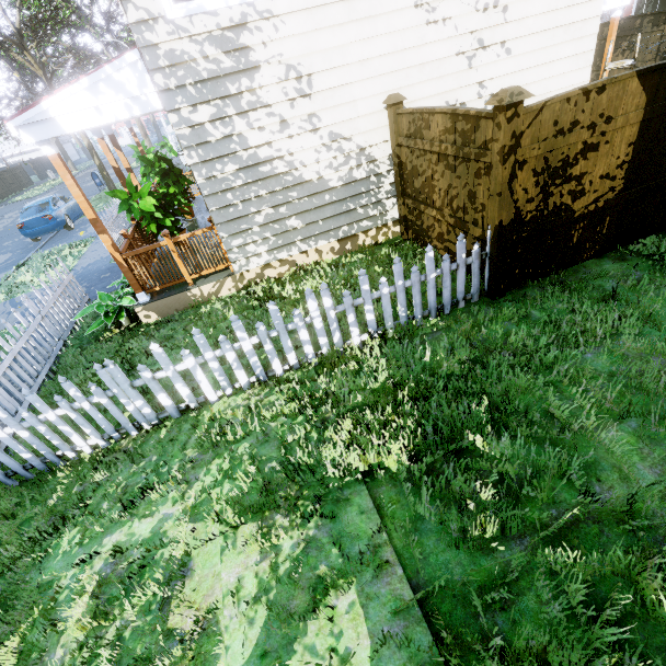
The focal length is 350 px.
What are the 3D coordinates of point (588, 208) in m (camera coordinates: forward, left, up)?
(4.79, -3.53, 1.71)

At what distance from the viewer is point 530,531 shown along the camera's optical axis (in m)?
2.74

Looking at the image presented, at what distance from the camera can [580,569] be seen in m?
2.45

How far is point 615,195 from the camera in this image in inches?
190

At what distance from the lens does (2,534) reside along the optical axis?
3.81 m

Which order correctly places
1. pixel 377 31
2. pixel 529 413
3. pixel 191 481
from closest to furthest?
pixel 529 413
pixel 191 481
pixel 377 31

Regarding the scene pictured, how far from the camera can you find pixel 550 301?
4.78 m

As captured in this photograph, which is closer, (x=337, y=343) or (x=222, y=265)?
(x=337, y=343)

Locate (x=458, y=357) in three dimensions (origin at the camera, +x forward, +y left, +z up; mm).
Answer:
(4205, -1514, -301)

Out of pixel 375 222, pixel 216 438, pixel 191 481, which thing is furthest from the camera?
pixel 375 222

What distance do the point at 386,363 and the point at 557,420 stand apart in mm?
1898

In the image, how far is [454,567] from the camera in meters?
2.64

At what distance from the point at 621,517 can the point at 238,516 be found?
3.19 m

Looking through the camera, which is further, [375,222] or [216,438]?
[375,222]

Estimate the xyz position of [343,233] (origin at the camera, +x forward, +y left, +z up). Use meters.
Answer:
(7.16, -0.21, 2.02)

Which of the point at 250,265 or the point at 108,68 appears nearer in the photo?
the point at 108,68

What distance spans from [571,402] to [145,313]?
6.90m

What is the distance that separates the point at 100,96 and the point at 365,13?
4.11m

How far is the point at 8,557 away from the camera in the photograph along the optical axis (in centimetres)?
353

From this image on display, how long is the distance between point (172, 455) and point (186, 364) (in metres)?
1.06

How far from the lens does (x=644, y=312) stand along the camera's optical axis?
13.5 ft

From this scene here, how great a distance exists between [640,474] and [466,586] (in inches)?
68.0

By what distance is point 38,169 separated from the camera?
1658 inches
